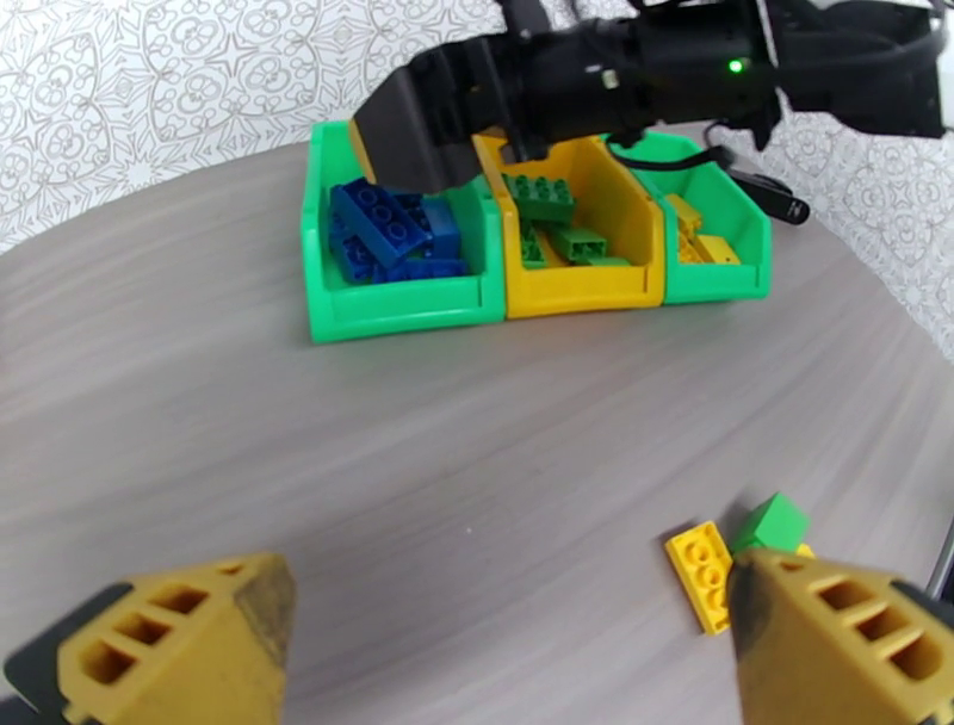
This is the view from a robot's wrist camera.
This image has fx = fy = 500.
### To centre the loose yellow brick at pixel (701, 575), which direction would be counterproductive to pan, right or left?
Left.

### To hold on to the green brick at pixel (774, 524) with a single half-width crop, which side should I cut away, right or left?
Left.

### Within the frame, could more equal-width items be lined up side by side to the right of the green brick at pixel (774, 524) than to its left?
No.

